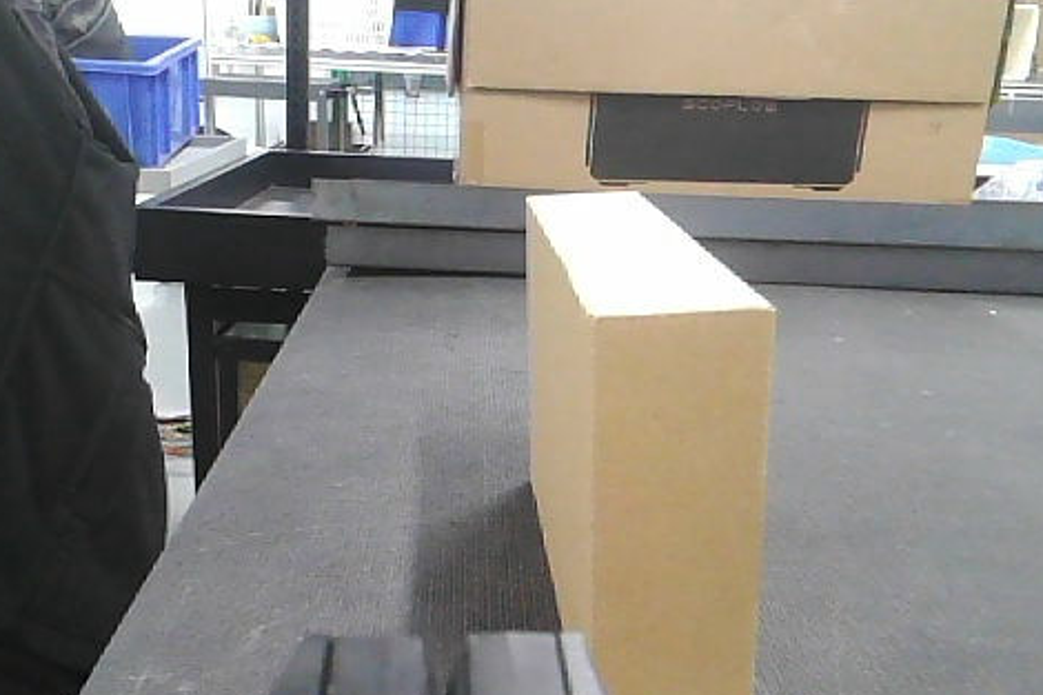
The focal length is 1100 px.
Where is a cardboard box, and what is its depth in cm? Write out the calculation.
Location: (622, 58)
Edges: (455, 54), (996, 73)
Span in the image = sqrt((996 - 455)^2 + (73 - 54)^2) = 541 px
Actual span: about 46.2 cm
Depth = focal length * actual span / span in the image = 1100 * 46.2 / 541 = 93.9 cm
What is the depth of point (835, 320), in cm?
87.9
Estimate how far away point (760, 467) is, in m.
0.329
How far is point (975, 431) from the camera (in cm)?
65.7
